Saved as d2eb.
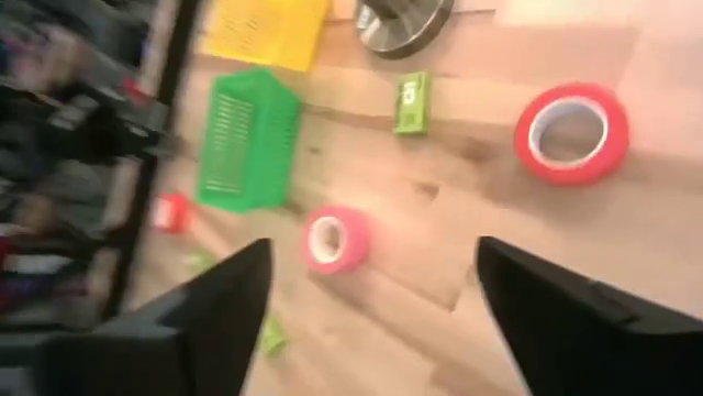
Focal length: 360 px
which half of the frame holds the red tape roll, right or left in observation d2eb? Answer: Right.
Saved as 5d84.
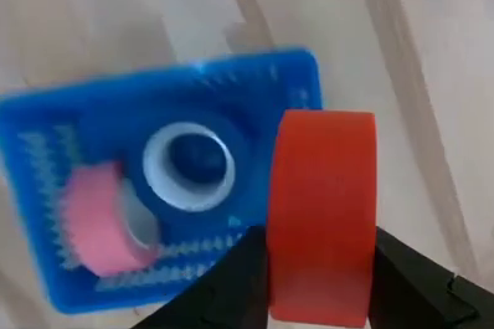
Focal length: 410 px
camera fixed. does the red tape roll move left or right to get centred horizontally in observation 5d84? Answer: Left.
